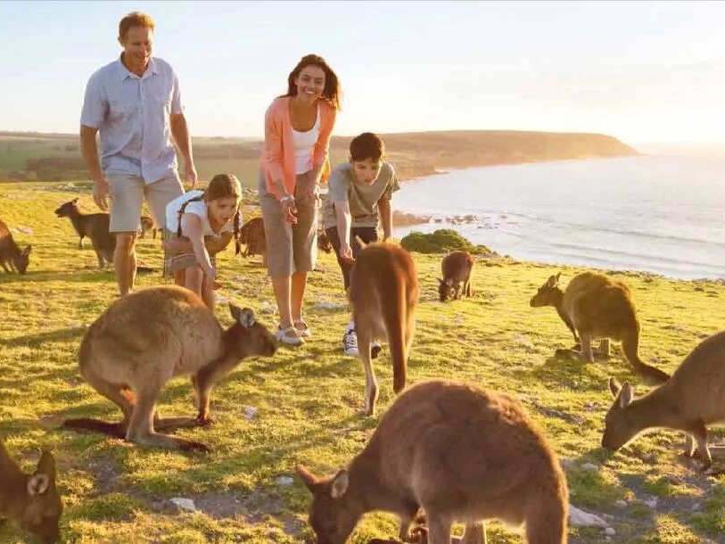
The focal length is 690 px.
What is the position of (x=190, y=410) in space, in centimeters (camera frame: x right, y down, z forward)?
(-143, 115, 571)

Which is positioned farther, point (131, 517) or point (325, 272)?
point (325, 272)

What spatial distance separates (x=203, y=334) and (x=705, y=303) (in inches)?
580

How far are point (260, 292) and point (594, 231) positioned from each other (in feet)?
142

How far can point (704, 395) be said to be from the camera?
214 inches

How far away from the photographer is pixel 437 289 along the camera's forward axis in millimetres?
14021

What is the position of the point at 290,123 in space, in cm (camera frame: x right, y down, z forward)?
(-73, -150, 695)

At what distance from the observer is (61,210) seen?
1565cm

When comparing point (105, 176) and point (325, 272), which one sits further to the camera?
point (325, 272)

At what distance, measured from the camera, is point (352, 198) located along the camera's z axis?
761cm

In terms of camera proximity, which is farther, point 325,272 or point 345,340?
point 325,272

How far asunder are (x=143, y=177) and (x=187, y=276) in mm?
1200

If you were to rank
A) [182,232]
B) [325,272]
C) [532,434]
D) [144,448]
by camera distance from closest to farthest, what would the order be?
[532,434]
[144,448]
[182,232]
[325,272]

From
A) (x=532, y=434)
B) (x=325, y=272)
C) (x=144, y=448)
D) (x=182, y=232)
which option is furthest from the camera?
(x=325, y=272)

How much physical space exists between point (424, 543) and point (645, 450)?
9.13ft

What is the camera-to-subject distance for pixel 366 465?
3.95 metres

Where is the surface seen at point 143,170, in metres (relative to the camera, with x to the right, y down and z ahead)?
(-2.26, -1.05, 7.12)

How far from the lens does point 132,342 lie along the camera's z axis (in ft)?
15.5

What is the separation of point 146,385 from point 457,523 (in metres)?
2.29

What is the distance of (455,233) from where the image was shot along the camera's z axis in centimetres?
2650

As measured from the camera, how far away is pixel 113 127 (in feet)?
23.1

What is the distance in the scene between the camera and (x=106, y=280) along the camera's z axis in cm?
1122

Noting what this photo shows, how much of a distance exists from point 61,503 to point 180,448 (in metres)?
1.19
